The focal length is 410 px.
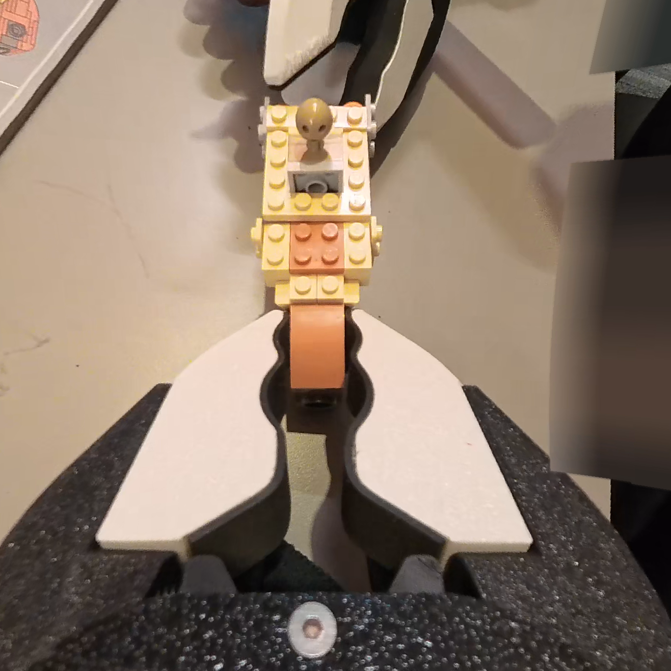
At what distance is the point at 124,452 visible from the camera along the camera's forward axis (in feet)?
0.244

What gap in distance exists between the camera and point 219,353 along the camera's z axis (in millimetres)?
102

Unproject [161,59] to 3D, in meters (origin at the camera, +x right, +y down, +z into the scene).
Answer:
(-0.085, -0.134, 0.202)

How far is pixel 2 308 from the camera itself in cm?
14.4

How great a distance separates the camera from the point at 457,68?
0.795ft

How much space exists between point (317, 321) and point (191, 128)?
130mm

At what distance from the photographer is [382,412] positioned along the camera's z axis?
0.086 metres

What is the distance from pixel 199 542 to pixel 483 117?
0.815ft

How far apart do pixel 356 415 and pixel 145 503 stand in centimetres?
5.2

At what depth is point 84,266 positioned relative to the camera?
15.6 centimetres

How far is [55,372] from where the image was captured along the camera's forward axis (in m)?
0.140

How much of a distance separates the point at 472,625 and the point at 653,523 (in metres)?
0.188

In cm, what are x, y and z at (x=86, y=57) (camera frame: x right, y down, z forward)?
(-11.8, -13.0, 19.3)

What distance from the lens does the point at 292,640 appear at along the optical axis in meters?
0.047

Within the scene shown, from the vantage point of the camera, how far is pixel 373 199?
196 millimetres

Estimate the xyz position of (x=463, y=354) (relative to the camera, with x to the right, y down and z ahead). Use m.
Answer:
(0.054, 0.009, 0.176)
